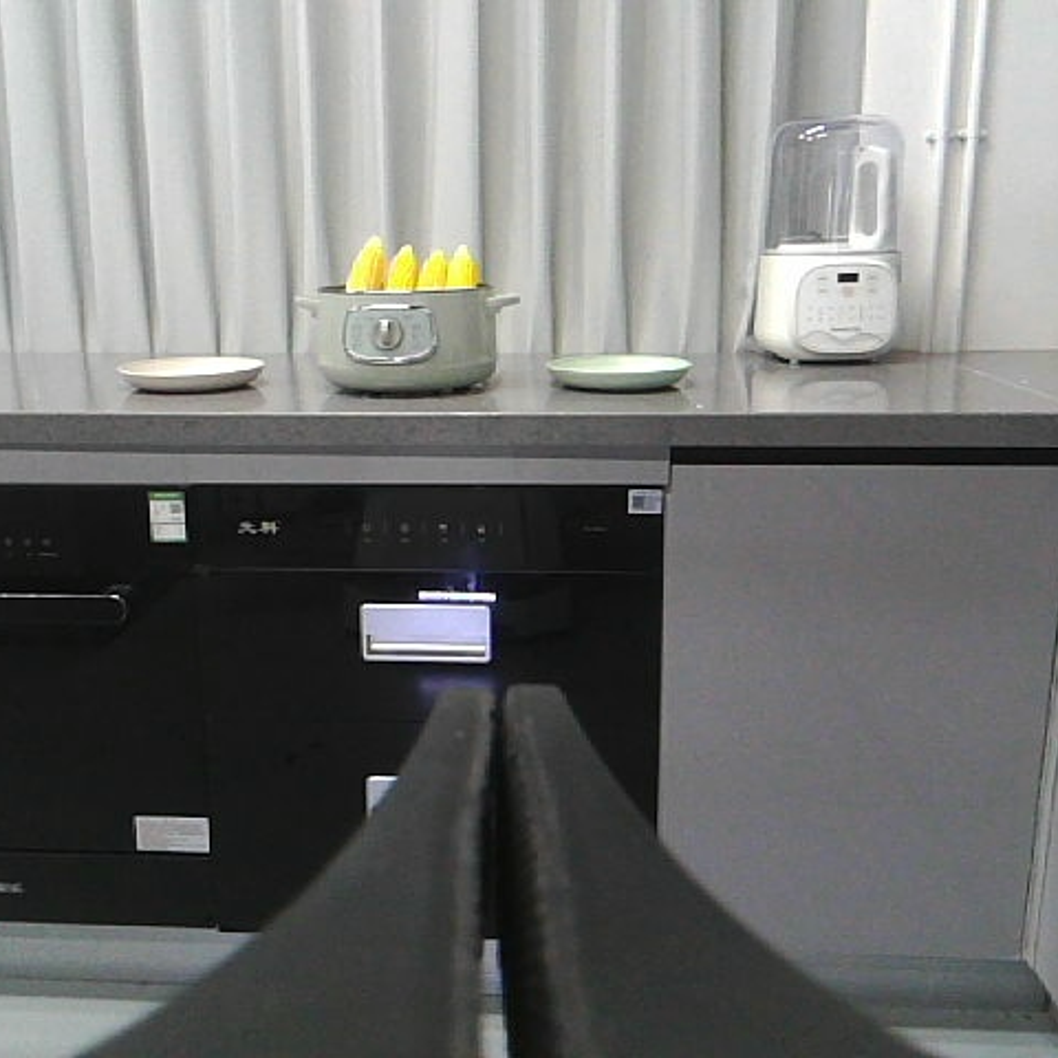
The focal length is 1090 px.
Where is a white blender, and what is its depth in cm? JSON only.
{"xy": [827, 265], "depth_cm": 161.7}
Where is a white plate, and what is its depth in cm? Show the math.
Location: (166, 373)
Edge pixels: (122, 374), (256, 374)
Apparent size = 256 - 122 = 134 px
Real size ~ 17.2 cm
Depth = focal length * real size / apparent size = 1090 * 17.2 / 134 = 139.9 cm
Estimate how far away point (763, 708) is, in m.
1.350
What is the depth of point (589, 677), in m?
1.358
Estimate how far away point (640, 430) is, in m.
1.269
